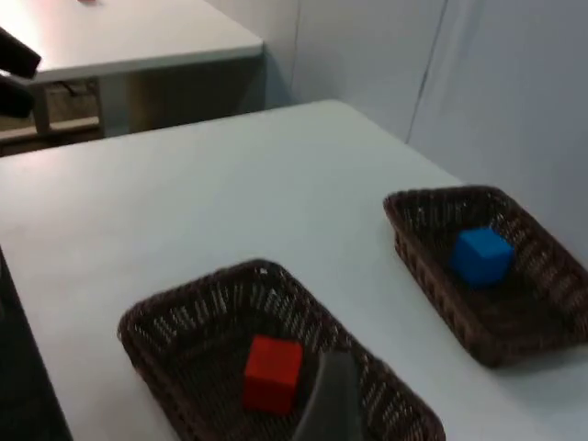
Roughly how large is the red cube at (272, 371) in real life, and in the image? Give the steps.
Real size: about 6.6 cm
Opposite edges: (265, 411), (278, 340)
Size in the image = sqrt((278 - 265)^2 + (411 - 340)^2) = 72 px
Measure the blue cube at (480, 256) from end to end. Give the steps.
Real size: about 7.6 cm
Opposite edges: (469, 284), (492, 230)
Size in the image = sqrt((492 - 469)^2 + (284 - 230)^2) = 59 px
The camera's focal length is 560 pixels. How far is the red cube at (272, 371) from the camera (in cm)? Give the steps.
Distance from the camera = focal length * real size / size in the image = 560 * 6.6 / 72 = 51.3 cm
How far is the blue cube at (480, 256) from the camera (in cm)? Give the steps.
Distance from the camera = focal length * real size / size in the image = 560 * 7.6 / 59 = 72.1 cm
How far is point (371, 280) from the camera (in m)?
0.720
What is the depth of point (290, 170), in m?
0.915
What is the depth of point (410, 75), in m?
0.982
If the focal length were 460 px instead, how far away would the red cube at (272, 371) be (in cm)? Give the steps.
Distance from the camera = focal length * real size / size in the image = 460 * 6.6 / 72 = 42.2 cm
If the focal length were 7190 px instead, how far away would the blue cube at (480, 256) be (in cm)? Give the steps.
Distance from the camera = focal length * real size / size in the image = 7190 * 7.6 / 59 = 926.2 cm
